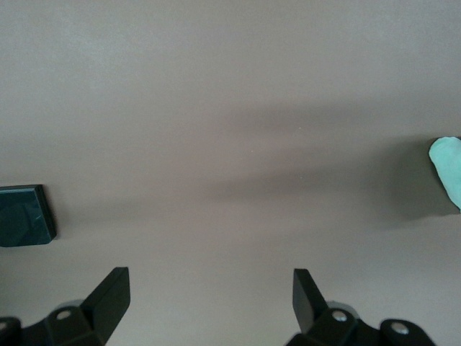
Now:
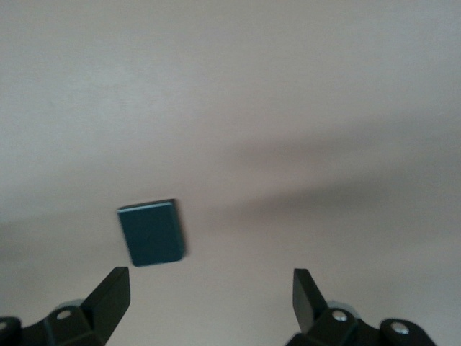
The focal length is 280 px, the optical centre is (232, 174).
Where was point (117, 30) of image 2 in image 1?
out of view
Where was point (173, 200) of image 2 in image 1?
[42, 186]
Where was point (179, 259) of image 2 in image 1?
[47, 242]
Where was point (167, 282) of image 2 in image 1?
[40, 261]
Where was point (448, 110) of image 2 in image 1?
[306, 125]
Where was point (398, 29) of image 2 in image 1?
[262, 42]
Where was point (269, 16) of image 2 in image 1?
[132, 11]
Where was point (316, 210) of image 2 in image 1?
[182, 205]
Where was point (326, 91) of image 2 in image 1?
[191, 94]
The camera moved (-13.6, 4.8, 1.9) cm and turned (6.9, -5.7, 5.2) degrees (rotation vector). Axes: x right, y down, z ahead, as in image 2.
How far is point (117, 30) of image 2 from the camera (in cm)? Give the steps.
In image 1: out of view, so can't triangulate
Depth by eye ≈ 32.3 cm
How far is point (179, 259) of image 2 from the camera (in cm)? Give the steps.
In image 1: (47, 242)
Lens distortion: small
Corrected for the turn = (47, 242) rotated by (-6.9, 5.7, -5.2) degrees = (86, 289)
Disparity in x = 86 - 179 = -93 px
Pixels from centre = 86 - 232 = -146 px
Depth = (focal length * move right - pixels from centre * move ahead) / disparity = (280 * (-13.6) - (-146) * 1.9) / (-93) = (-3808 - (-277.4)) / (-93) = -3530.6 / (-93) = 38.0 cm
